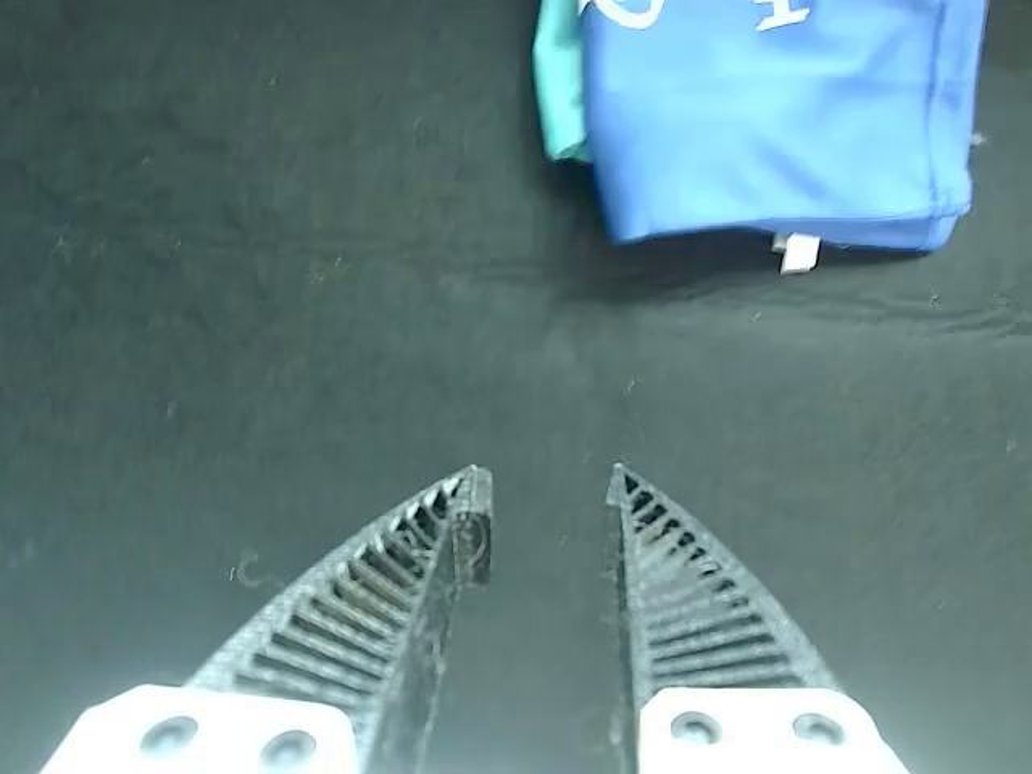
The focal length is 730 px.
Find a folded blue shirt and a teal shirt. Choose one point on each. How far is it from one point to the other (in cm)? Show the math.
Folded blue shirt: at (774, 131), depth ≈ 30.0 cm
Teal shirt: at (560, 83), depth ≈ 31.8 cm
Offset in the image plane ≈ 9.0 cm
Depth offset = 31.8 − 30.0 = 1.8 cm
Total distance = √(offset in the image plane² + depth offset²) = √(9.0² + 1.8²) = 9.2 cm
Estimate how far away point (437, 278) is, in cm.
32.0
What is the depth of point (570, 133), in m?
0.308
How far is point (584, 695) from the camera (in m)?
0.298
